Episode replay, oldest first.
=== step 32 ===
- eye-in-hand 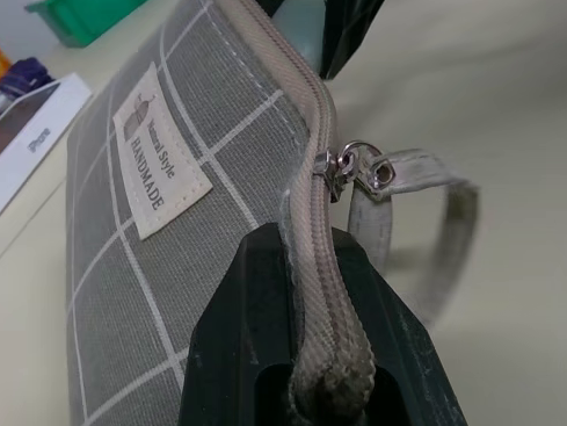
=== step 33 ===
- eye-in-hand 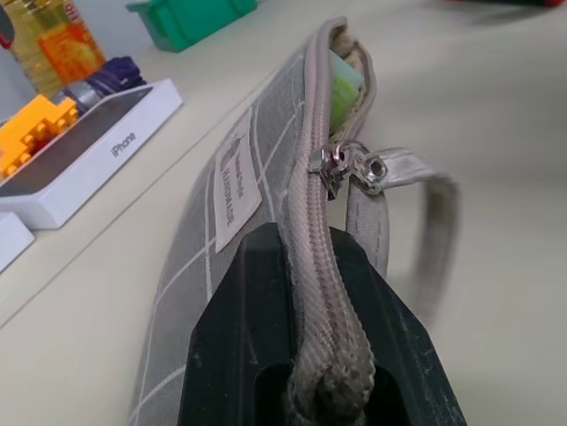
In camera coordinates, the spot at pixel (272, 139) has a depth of five inches.
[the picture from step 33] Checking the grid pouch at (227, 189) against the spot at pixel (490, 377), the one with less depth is the spot at pixel (490, 377).
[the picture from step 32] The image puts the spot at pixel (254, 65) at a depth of five inches.
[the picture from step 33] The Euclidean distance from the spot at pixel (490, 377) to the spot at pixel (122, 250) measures eight inches.
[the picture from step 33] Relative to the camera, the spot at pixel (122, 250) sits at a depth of ten inches.
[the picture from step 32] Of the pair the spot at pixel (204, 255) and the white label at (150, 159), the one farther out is the white label at (150, 159).
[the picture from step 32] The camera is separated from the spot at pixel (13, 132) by fourteen inches.
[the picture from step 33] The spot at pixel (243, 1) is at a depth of twenty-five inches.
